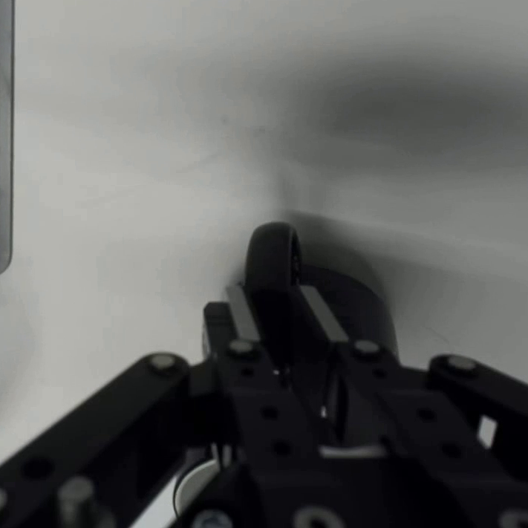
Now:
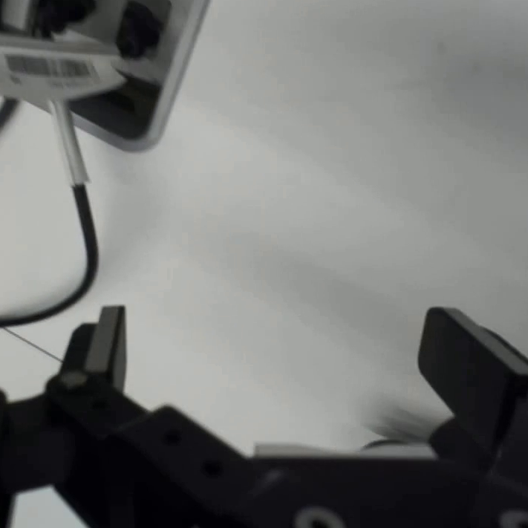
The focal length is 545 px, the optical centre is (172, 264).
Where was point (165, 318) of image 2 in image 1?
hidden
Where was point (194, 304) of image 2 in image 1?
hidden
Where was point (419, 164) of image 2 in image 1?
[248, 225]
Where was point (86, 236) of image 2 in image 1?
out of view
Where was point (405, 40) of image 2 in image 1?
[193, 122]
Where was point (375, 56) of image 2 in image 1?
[174, 141]
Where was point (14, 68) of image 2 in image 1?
out of view
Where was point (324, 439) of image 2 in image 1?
hidden
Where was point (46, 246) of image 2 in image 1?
out of view
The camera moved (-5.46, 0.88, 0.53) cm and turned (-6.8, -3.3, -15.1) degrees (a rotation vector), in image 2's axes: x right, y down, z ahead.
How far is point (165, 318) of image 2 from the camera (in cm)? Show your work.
Match in image 1: hidden, so can't triangulate
Depth ≈ 34.3 cm
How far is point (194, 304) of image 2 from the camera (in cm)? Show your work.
Match in image 1: hidden, so can't triangulate
Depth ≈ 33.1 cm
